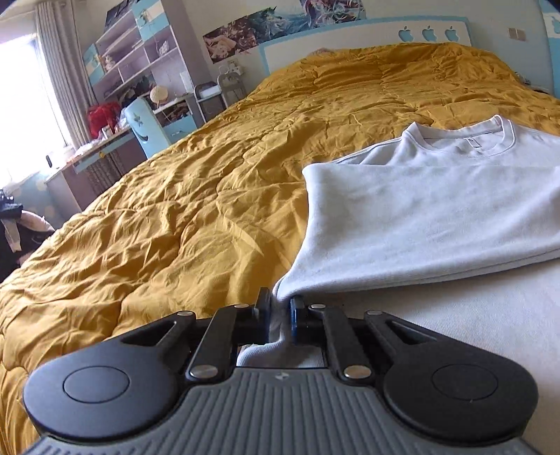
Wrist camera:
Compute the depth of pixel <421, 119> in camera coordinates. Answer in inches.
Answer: 15.0 inches.
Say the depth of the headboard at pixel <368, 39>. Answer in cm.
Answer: 129.9 centimeters.
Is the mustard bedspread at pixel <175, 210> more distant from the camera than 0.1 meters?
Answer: Yep.
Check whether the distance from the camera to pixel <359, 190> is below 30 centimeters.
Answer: Yep.
